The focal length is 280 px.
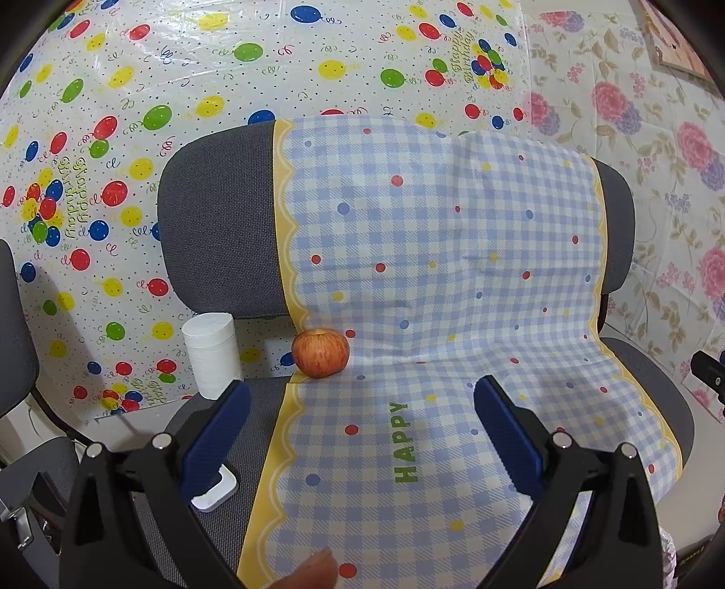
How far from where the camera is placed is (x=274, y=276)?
35.3cm

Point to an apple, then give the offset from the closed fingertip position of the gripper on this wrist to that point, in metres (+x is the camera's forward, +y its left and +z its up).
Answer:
(321, 352), offset (0.236, 0.054, -0.028)

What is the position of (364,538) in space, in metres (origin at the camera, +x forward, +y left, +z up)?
(0.184, -0.002, -0.207)

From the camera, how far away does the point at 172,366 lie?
19.41 inches

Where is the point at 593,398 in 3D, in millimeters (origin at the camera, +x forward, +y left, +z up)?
(292, -347, -139)

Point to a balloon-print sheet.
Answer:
[136,91]

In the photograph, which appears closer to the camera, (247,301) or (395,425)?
(395,425)

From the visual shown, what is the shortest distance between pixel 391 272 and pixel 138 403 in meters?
0.66

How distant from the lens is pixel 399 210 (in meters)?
0.34

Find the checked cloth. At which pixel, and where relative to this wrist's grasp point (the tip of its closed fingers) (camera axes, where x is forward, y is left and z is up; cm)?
(435, 290), offset (25.6, -10.5, 5.6)

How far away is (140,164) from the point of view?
0.30 meters

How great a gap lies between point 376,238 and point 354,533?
33.1 centimetres

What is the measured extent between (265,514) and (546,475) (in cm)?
26.0

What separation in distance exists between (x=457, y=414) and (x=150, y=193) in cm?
56.0

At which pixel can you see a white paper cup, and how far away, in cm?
[212, 354], 31.1 cm

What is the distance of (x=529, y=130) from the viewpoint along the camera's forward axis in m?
0.58

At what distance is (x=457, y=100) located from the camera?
0.47m

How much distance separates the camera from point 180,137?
0.32 metres

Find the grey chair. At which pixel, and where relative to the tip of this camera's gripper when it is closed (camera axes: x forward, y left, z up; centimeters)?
(218, 227), offset (19.2, 18.9, 13.8)

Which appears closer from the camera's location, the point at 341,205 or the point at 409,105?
the point at 341,205

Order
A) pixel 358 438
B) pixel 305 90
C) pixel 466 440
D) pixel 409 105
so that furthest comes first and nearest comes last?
1. pixel 409 105
2. pixel 305 90
3. pixel 358 438
4. pixel 466 440

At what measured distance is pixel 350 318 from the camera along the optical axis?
40.6cm
